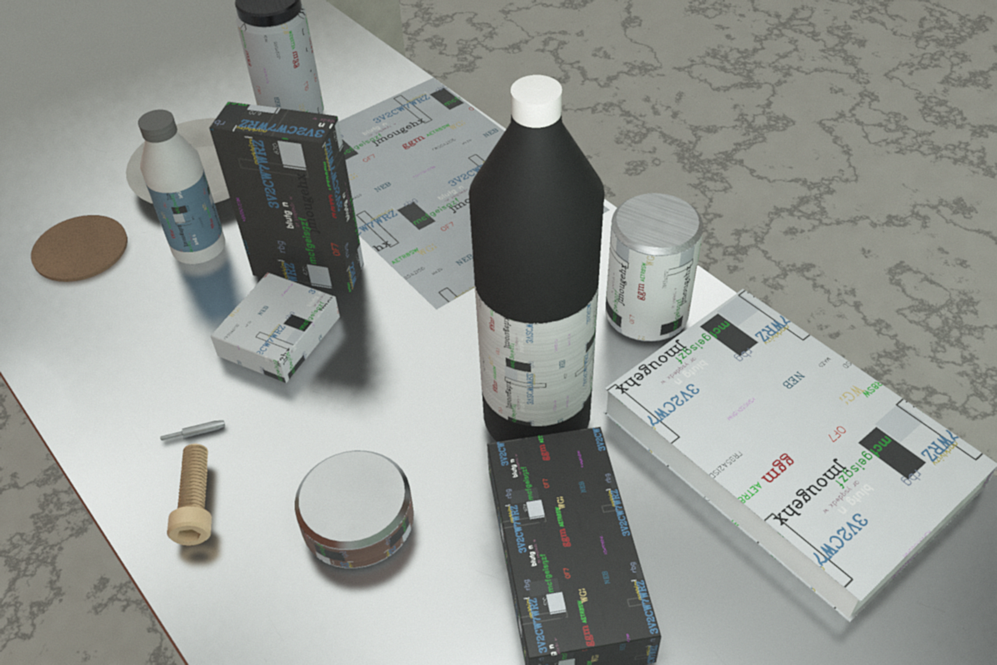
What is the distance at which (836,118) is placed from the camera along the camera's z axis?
2605 mm

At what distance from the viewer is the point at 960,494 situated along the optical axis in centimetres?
72.4

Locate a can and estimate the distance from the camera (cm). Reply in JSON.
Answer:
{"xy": [652, 265], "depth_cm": 80.0}

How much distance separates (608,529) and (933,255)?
5.982 ft

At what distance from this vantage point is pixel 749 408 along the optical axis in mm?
781

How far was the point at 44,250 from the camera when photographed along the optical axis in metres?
0.967

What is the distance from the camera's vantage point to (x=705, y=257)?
2.277 metres

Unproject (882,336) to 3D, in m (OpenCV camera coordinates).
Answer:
(0.802, 0.007, 2.105)

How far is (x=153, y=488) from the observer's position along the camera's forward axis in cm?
78.5

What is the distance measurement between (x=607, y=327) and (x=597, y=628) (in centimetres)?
30.5

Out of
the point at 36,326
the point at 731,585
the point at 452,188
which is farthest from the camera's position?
the point at 452,188

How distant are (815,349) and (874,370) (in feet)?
4.351

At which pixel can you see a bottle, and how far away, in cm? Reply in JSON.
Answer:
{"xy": [536, 270], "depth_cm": 64.2}

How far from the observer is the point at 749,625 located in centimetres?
69.5

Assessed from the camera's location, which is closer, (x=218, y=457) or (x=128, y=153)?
(x=218, y=457)

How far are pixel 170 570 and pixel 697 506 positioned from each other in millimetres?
393

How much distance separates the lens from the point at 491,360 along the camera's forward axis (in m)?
0.732

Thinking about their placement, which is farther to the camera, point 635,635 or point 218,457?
point 218,457

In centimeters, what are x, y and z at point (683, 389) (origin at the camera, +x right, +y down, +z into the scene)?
(14.6, 4.5, 79.5)
